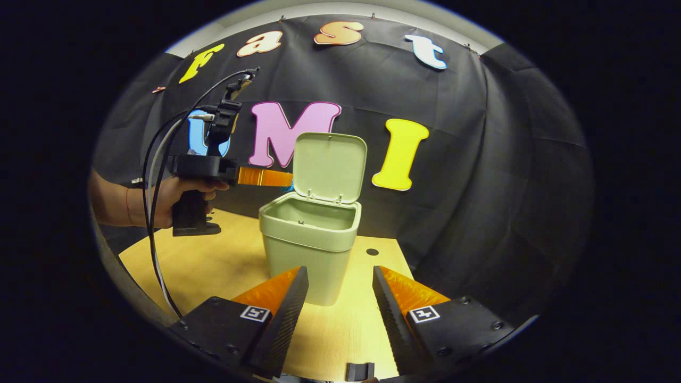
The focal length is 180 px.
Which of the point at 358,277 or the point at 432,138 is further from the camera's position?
the point at 432,138

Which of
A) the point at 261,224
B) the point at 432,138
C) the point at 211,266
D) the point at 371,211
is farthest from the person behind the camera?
the point at 371,211

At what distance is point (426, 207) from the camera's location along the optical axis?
2.202 feet

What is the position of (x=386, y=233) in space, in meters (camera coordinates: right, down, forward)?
(0.211, 0.193, 0.749)

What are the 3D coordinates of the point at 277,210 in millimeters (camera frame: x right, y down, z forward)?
(-155, 38, 401)

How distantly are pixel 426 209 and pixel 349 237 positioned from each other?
54.5 cm

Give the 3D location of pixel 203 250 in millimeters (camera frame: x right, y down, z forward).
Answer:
(-496, 222, 435)

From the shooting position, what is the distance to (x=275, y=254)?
30.5 cm

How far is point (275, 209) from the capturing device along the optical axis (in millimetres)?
386

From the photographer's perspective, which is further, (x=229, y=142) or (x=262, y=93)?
(x=229, y=142)

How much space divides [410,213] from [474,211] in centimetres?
30.1

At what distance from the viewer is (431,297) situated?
8.1 centimetres

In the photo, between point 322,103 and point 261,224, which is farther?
point 322,103

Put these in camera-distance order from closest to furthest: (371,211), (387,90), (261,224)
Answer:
(261,224), (387,90), (371,211)

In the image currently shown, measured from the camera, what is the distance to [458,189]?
621 mm

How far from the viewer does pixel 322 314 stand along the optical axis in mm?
320

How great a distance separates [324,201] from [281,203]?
0.12 meters

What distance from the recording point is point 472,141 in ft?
1.71

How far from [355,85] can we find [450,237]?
823 mm

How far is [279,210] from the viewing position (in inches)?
16.10

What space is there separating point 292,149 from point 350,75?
382mm

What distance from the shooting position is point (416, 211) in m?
0.69

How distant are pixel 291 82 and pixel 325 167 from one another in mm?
410
